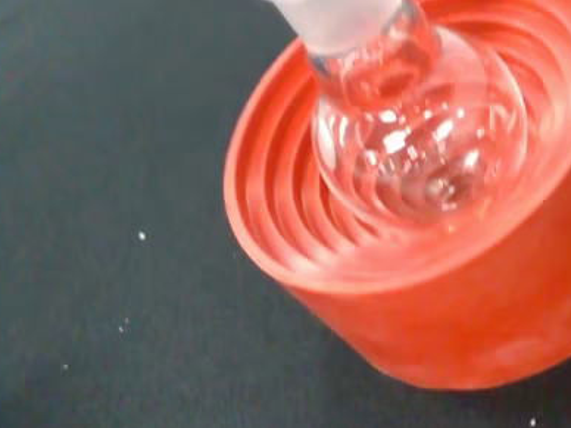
camera to pixel [19, 65] distance pls
In inches, please. Return JSON.

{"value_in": 16.5}

Can you measure pixel [122, 53] to pixel [518, 368] (inches)? Return JSON.

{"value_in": 9.4}

What's the range from the camera to pixel [302, 206] (inches)? Return JSON.

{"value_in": 8.6}

What margin of depth does pixel [284, 112] have over pixel [518, 368] (inches)? Return JSON.

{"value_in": 1.2}

How much distance separates the camera from pixel [246, 69] (inches)? Return JSON.

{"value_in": 12.9}

Depth estimate for pixel [122, 53], please. In inches, please. Return JSON.

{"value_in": 15.0}

what depth is pixel [38, 216] at
In inches, please. Return JSON.

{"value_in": 13.5}

